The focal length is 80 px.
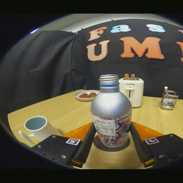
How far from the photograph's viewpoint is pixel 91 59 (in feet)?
2.913

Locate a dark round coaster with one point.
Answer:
(102, 144)

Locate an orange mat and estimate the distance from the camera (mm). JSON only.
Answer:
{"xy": [149, 132], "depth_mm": 82}

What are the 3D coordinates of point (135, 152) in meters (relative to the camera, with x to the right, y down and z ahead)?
(0.092, 0.169, 0.124)

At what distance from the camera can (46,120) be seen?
187 millimetres

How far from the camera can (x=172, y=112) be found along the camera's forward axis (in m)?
0.243

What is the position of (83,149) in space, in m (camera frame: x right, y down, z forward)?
(-0.014, 0.071, 0.070)

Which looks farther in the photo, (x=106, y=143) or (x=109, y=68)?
(x=109, y=68)

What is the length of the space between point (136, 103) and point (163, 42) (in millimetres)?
638

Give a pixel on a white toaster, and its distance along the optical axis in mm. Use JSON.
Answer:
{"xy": [133, 91], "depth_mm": 362}

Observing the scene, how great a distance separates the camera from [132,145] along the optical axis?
15.1 cm

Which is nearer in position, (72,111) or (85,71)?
(72,111)

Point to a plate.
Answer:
(77,96)

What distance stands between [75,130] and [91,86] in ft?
2.987

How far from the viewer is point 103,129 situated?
109 mm

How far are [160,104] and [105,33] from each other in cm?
90.2

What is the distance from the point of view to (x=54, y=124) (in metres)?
0.292

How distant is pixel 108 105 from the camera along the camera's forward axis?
0.099 meters

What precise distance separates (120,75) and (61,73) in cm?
67.3

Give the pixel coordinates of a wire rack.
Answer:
(168, 100)

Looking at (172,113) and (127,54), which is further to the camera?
(127,54)

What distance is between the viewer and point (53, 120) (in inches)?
12.90
